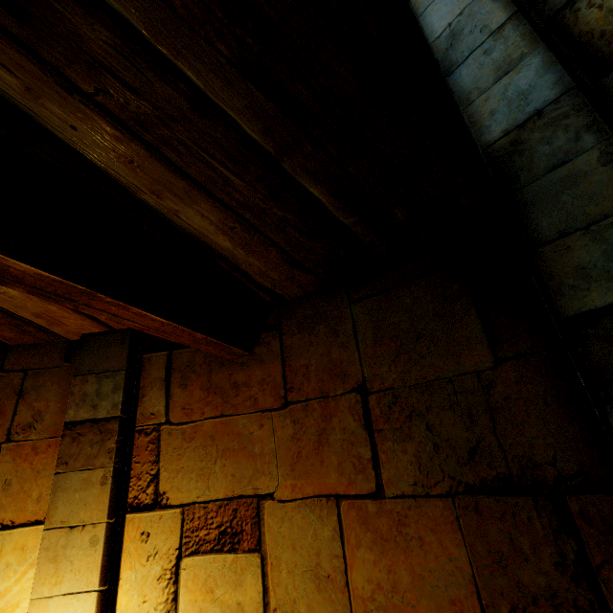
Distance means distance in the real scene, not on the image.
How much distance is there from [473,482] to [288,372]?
1364 millimetres

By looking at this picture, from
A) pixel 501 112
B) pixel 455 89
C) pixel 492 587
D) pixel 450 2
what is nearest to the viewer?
pixel 492 587

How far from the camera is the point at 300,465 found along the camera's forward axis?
2.15 metres

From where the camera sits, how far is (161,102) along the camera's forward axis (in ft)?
3.53

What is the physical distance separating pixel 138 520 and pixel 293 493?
1228 millimetres

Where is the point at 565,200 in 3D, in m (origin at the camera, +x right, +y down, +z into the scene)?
(1.26, -0.51, 1.49)

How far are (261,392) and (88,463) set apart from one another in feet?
4.67

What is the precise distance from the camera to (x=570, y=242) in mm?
1447

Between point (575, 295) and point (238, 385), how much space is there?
7.32 feet

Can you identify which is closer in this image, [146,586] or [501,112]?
[501,112]

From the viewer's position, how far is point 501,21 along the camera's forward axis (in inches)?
75.3

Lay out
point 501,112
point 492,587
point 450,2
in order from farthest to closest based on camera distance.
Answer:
1. point 450,2
2. point 501,112
3. point 492,587

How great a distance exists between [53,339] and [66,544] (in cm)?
167

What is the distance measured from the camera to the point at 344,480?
1.98 meters

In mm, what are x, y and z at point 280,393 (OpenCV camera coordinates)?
(-206, 677, 2395)

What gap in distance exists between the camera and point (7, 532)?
2299mm

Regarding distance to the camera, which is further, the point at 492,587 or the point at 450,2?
the point at 450,2

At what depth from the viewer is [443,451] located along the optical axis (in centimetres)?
172

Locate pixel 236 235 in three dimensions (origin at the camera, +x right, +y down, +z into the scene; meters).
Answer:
(-0.41, -0.41, 1.78)

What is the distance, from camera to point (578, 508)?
133 centimetres

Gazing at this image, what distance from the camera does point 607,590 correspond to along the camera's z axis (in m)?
1.23

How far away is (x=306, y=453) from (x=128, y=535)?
1.47m

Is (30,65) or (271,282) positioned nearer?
(30,65)
